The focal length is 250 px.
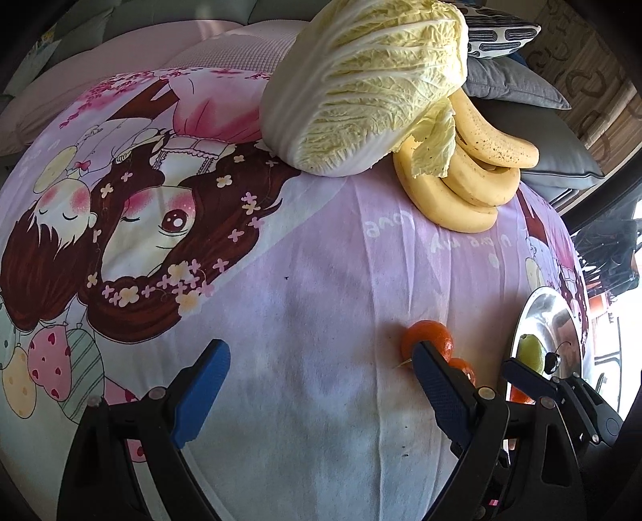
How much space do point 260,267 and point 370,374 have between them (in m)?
0.10

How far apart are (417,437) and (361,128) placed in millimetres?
211

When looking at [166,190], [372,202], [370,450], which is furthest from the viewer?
[372,202]

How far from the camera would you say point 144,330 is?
12.4 centimetres

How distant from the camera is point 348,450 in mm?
128

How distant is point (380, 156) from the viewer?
0.523 feet

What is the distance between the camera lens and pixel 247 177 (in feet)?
0.58

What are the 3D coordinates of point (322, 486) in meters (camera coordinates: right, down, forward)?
(0.002, 0.135, 0.114)

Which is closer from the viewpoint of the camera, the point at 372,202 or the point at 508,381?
the point at 508,381

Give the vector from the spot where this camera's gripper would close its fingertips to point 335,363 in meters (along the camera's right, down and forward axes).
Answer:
(0.010, 0.020, 0.017)

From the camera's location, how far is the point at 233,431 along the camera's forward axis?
0.12 metres

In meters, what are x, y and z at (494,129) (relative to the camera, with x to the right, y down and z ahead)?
(0.156, -0.130, 0.148)

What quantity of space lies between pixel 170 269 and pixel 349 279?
0.403 ft

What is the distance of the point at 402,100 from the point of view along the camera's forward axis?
0.10 metres

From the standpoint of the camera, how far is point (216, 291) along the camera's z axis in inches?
5.72

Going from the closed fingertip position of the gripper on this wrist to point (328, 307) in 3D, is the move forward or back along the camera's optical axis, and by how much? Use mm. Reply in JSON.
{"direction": "forward", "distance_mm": 29}

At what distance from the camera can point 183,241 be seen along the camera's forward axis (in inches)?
5.93

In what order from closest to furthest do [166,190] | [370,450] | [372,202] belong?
[370,450] → [166,190] → [372,202]

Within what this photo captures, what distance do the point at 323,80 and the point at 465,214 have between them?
17.8 cm

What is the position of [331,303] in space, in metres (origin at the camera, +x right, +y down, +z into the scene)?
(0.007, 0.019, 0.160)

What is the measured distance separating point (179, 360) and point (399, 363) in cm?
14.5

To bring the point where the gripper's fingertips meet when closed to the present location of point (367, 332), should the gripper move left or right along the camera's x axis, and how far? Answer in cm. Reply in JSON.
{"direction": "right", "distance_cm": 3.2}

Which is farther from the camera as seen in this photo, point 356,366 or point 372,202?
point 372,202

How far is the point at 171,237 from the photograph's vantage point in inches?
5.87

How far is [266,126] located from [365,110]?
0.08 meters

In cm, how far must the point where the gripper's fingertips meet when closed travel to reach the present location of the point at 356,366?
3.9

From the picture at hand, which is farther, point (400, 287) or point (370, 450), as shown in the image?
point (400, 287)
